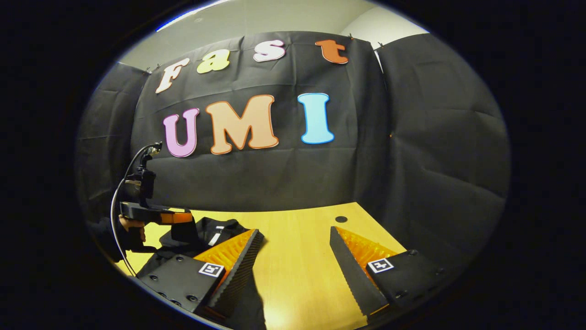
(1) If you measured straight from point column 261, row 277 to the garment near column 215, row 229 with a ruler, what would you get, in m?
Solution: They're about 0.328 m apart.
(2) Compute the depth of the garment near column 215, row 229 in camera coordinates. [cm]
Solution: Roughly 54.0 cm from the viewpoint.
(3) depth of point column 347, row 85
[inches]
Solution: It's about 25.0 in away.
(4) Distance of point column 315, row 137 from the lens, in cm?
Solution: 70.4 cm from the camera.
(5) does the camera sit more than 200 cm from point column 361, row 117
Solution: no
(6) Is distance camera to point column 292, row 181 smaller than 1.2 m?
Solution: yes
